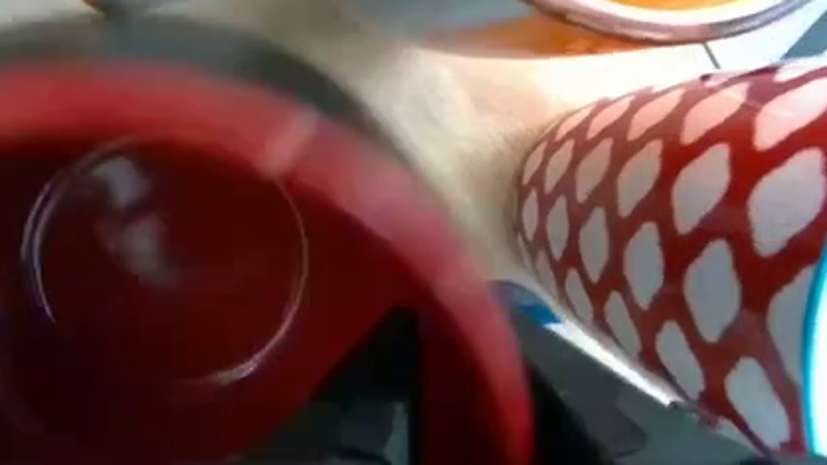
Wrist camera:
Input: In a Ken Burns effect going from the red-and-white patterned mug at (748, 218) to the dark red mug at (115, 281), does the view drift left or right?
Output: left
Input: If the red-and-white patterned mug at (748, 218) were put where the dark red mug at (115, 281) is and the dark red mug at (115, 281) where the red-and-white patterned mug at (748, 218) is, would the dark red mug at (115, 281) be moving away from the camera?
Output: no
Input: For an observer opposite the camera and looking at it, does the red-and-white patterned mug at (748, 218) appear to the right of the dark red mug at (115, 281)?
Output: no
